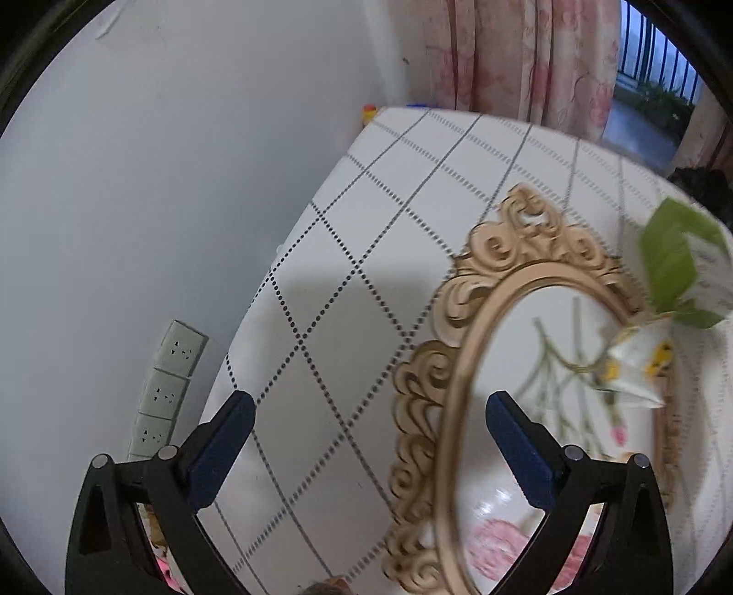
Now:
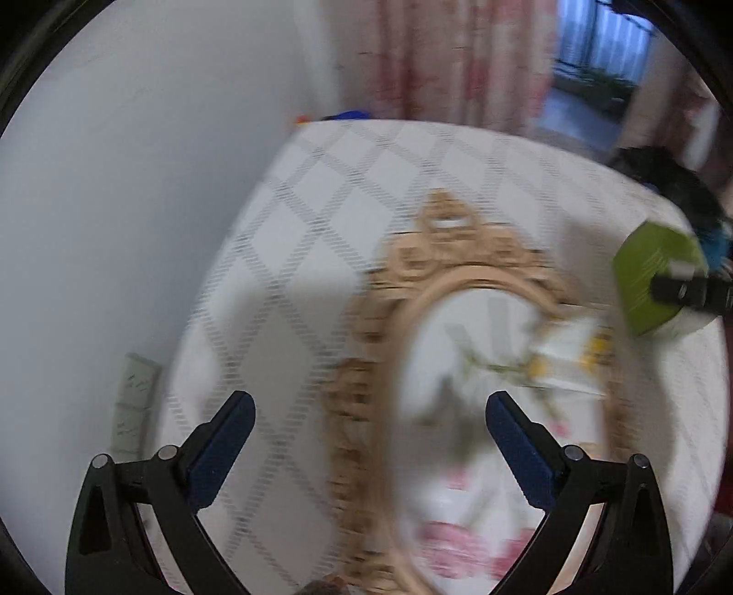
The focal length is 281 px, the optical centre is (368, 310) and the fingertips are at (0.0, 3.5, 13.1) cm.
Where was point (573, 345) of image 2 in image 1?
[639, 353]
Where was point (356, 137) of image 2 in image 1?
[436, 124]
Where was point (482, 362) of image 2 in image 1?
[559, 359]
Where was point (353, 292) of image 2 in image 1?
[435, 275]
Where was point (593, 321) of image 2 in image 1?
[658, 332]
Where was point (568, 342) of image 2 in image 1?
[635, 349]
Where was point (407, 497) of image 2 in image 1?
[468, 490]
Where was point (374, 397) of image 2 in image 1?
[450, 382]
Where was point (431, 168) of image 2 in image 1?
[511, 163]
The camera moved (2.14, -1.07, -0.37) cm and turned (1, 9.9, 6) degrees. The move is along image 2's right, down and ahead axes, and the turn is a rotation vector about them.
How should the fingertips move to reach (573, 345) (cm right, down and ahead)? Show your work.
In image 1: (639, 353)
Lens distortion: too large to triangulate
Depth ≈ 15.1 cm
Right of the camera ≈ 13.8 cm
Down from the camera ≈ 2.3 cm
Offset = (right, down, depth) − fingertips = (13.8, 2.3, 15.1) − (0.0, 3.5, 13.1) = (13.8, -1.2, 2.0) cm
If I closed now, would that point be between the fingertips? no
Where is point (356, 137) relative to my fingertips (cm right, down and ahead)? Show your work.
In image 1: (436, 124)
Lens distortion: too large to triangulate
Depth ≈ 27.2 cm
Right of the camera ≈ -1.3 cm
Down from the camera ≈ -19.4 cm
Offset = (right, down, depth) − fingertips = (-1.3, -19.4, 27.2) − (0.0, 3.5, 13.1) = (-1.3, -22.9, 14.1) cm
If I closed now, would that point be between the fingertips? no
